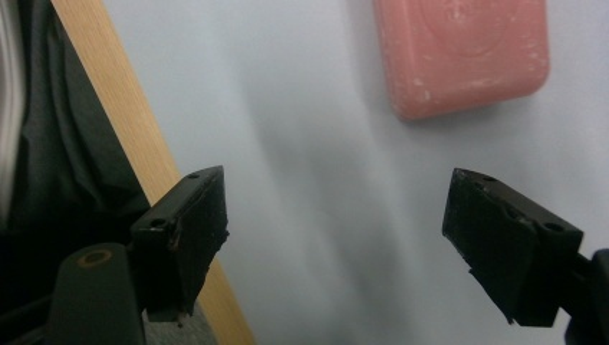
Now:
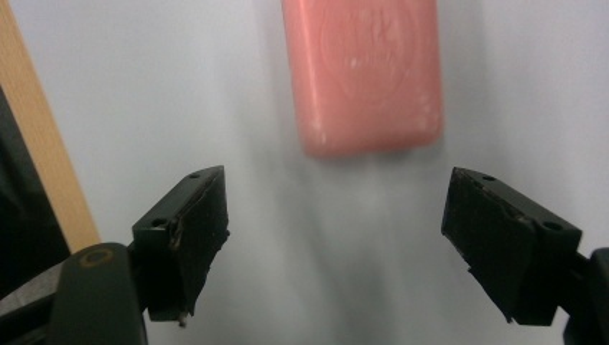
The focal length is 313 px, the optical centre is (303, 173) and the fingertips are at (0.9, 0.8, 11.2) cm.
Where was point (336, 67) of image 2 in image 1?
[438, 21]
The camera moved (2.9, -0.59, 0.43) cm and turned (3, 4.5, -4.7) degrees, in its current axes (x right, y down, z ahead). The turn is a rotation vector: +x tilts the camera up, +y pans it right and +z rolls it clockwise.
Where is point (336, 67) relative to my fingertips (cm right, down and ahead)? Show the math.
Match in image 1: (438, 21)
Lens distortion: small
With the camera's turn undone = (438, 21) rotated by (-3, -4.5, 4.7) degrees = (418, 55)
Shift in x = 418 − 336 = 82 px
Pixels from centre = 418 − 303 = 115 px
Depth = (focal length × move right − pixels from centre × move ahead) ÷ shift = (313 × 2.9 − 115 × 0.43) ÷ 82 = (907.7 − 49.45) ÷ 82 = 858.25 ÷ 82 = 10.5 cm
Right of the camera = (x − centre x) × depth ÷ focal length = (336 − 303) × 10.5 ÷ 313 = 1.1 cm
Down from the camera = (y − centre y) × depth ÷ focal length = (67 − 173) × 10.5 ÷ 313 = -3.6 cm
From the fingertips = (right, down, depth) − fingertips = (1.1, -3.6, 10.5) − (0.9, 0.8, 11.2) = (0.2, -4.4, -0.7) cm
If I closed now, would that point be between the fingertips? no
